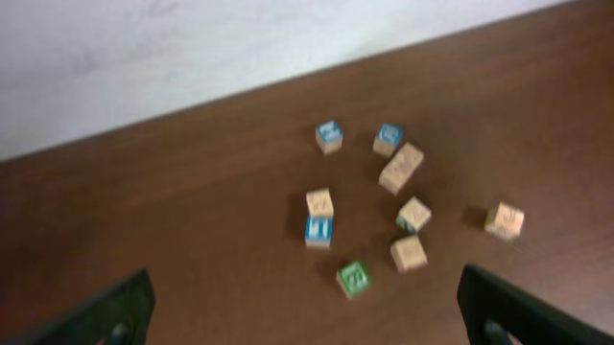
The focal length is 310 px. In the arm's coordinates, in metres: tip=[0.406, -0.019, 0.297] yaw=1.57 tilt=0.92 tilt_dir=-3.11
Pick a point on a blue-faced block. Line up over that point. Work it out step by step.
Blue-faced block: pixel (318, 229)
Going straight down, the gripper lands at: (317, 317)
Offset right in the image ≈ 0.002 m
Offset up in the image ≈ 0.099 m
Image right, in the arm's axes = (cos(yaw), sin(yaw)) = (cos(1.57), sin(1.57)) = (0.001, 1.000)
Image up, in the arm's axes = (-sin(yaw), cos(yaw)) = (-1.000, 0.001)
Move = offset right × image right + offset up × image up = 0.002 × (0.001, 1.000) + 0.099 × (-1.000, 0.001) = (-0.099, 0.002) m
New position = tip + move = (0.406, -0.019) + (-0.099, 0.002) = (0.307, -0.017) m
Length of the move = √((-0.099)² + 0.002²) = 0.099 m
Lined up already (within 0.02 m)? 0.099 ≥ 0.02, so no
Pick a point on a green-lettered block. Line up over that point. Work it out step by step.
Green-lettered block: pixel (352, 277)
Going straight down, the gripper lands at: (317, 317)
Offset right in the image ≈ 0.041 m
Offset up in the image ≈ 0.042 m
Image right, in the arm's axes = (cos(yaw), sin(yaw)) = (cos(1.57), sin(1.57)) = (0.001, 1.000)
Image up, in the arm's axes = (-sin(yaw), cos(yaw)) = (-1.000, 0.001)
Move = offset right × image right + offset up × image up = 0.041 × (0.001, 1.000) + 0.042 × (-1.000, 0.001) = (-0.042, 0.041) m
New position = tip + move = (0.406, -0.019) + (-0.042, 0.041) = (0.364, 0.022) m
Length of the move = √((-0.042)² + 0.041²) = 0.059 m
Lined up already (within 0.02 m)? 0.059 ≥ 0.02, so no
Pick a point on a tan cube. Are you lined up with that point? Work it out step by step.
Tan cube: pixel (506, 217)
Going straight down, the gripper lands at: (317, 317)
Offset right in the image ≈ 0.238 m
Offset up in the image ≈ 0.115 m
Image right, in the arm's axes = (cos(yaw), sin(yaw)) = (cos(1.57), sin(1.57)) = (0.001, 1.000)
Image up, in the arm's axes = (-sin(yaw), cos(yaw)) = (-1.000, 0.001)
Move = offset right × image right + offset up × image up = 0.238 × (0.001, 1.000) + 0.115 × (-1.000, 0.001) = (-0.115, 0.238) m
New position = tip + move = (0.406, -0.019) + (-0.115, 0.238) = (0.291, 0.219) m
Length of the move = √((-0.115)² + 0.238²) = 0.264 m
Lined up (within 0.02 m)? 0.264 ≥ 0.02, so no
